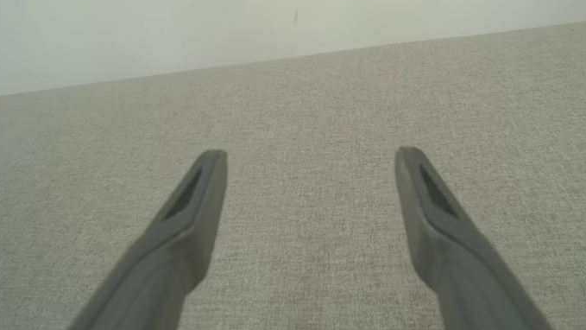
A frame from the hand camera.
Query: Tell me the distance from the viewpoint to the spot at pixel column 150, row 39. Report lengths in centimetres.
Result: around 64.7 centimetres
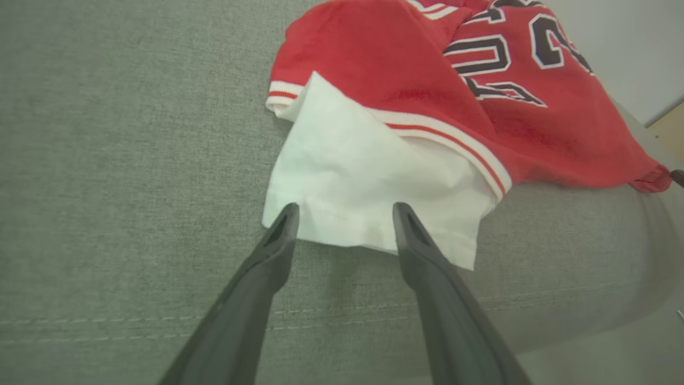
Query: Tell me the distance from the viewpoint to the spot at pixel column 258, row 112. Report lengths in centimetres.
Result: around 14.7 centimetres
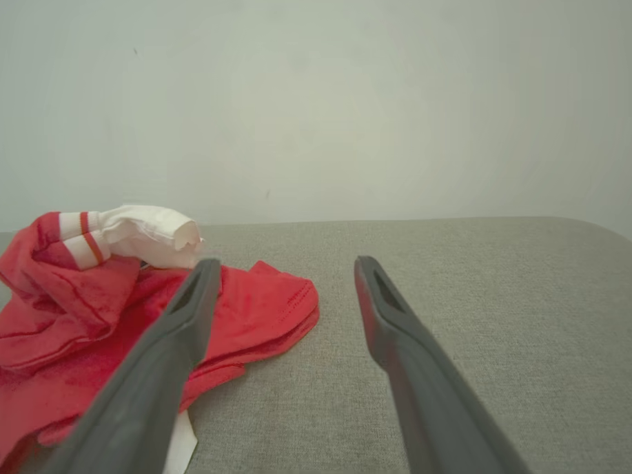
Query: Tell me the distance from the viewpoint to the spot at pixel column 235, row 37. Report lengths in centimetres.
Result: around 52.1 centimetres
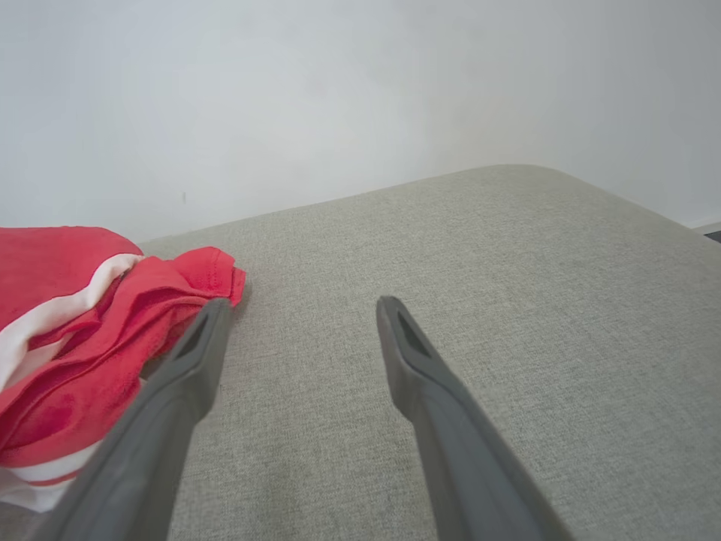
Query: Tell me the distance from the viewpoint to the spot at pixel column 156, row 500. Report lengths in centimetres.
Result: around 5.7 centimetres
